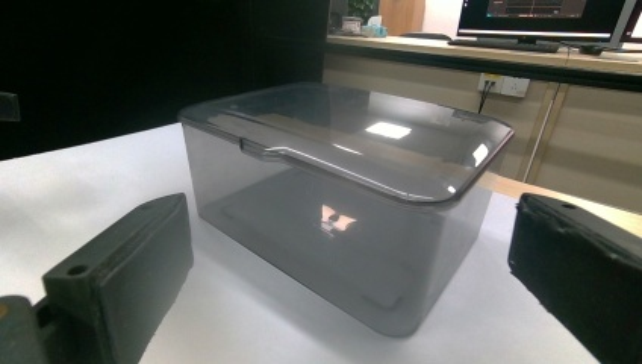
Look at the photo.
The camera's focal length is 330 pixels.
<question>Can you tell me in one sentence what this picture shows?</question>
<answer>A see-through grey plastic container with a lid sits on a white surface between two dark gripper fingers, with a desk and a monitor in the background.</answer>
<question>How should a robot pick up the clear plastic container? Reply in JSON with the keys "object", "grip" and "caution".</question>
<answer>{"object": "clear plastic container with a lid", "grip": "hold it by the body on opposite sides with gentle, even pressure", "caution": "do not lift it by the lid alone, as the lid may come off"}</answer>
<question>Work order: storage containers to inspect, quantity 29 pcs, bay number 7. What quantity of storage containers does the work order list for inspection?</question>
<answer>29 pcs</answer>
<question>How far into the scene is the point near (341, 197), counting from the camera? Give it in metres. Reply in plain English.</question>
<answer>I'd estimate 0.185 metres.</answer>
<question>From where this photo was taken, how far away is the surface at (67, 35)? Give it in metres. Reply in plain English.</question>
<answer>0.931 metres from the camera.</answer>
